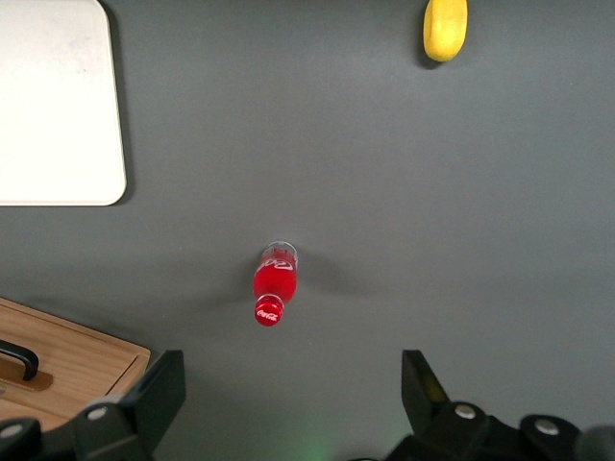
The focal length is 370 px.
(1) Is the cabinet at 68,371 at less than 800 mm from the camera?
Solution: yes
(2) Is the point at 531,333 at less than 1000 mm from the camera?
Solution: yes
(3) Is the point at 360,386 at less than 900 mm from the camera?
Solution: yes
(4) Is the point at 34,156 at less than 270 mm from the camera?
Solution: no
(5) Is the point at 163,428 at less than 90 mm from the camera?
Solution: no
